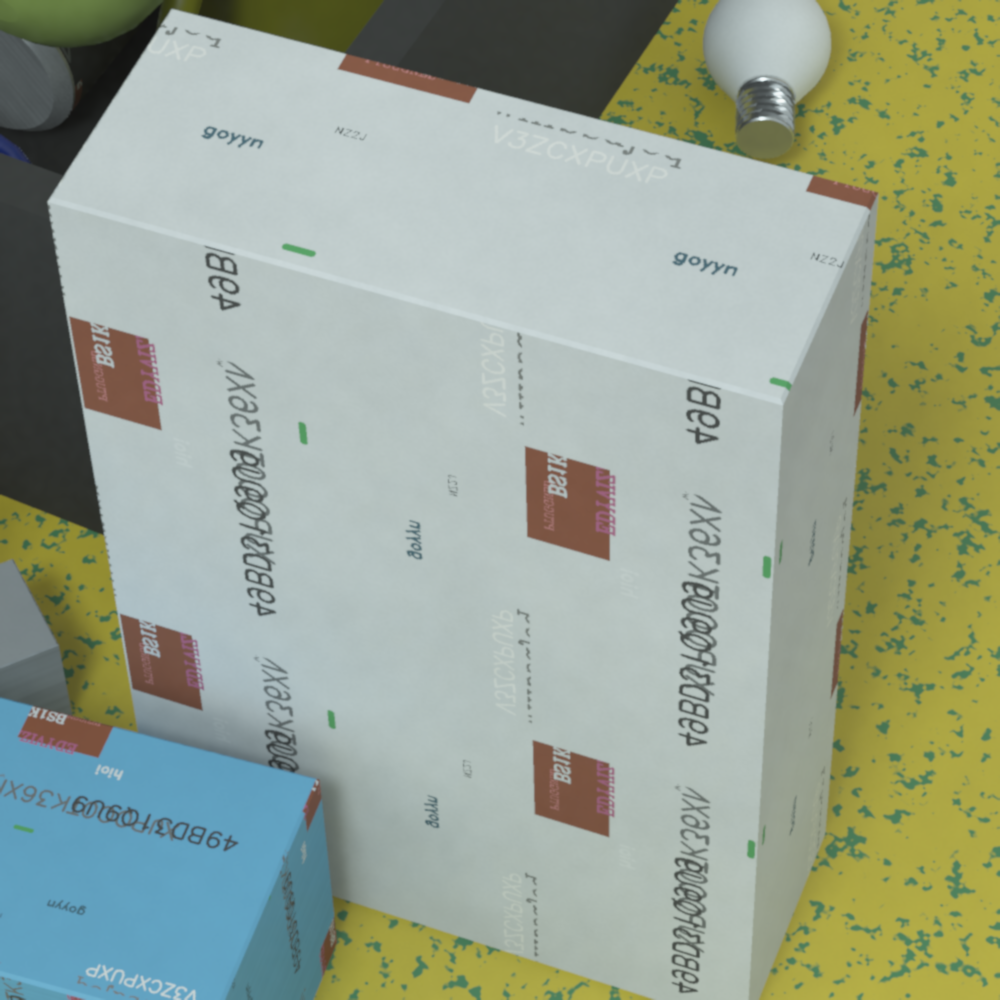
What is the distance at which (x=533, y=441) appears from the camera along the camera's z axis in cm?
71.7

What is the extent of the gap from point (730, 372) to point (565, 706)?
12.3 centimetres

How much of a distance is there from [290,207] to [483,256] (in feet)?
0.133

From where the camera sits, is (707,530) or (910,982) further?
(910,982)

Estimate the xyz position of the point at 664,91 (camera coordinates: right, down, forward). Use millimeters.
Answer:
(48, -119, 1054)

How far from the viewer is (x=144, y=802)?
81.5 centimetres

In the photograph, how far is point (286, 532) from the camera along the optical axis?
0.772 meters

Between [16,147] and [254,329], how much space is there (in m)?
0.269

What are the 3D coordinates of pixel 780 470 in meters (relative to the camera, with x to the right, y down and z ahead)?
(0.054, -0.006, 0.696)

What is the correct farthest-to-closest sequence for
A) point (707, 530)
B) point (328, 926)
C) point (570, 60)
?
point (570, 60) → point (328, 926) → point (707, 530)

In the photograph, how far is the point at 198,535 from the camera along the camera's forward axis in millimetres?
786

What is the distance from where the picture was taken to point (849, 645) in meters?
0.925

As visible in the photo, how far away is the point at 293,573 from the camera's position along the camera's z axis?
2.568 feet

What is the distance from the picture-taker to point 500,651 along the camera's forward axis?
775 mm

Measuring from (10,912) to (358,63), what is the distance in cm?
20.4

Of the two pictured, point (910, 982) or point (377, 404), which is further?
point (910, 982)

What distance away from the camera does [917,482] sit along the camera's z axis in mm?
959

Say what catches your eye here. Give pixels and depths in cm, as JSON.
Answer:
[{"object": "bulb", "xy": [766, 65], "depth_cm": 101.9}]
